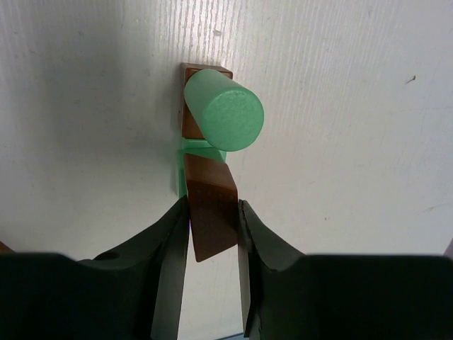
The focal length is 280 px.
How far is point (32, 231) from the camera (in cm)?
21.7
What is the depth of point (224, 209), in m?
0.137
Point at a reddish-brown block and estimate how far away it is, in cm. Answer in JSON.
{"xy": [211, 209], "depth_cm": 13.5}
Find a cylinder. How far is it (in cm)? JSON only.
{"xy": [224, 108], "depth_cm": 11.8}
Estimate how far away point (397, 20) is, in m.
0.212
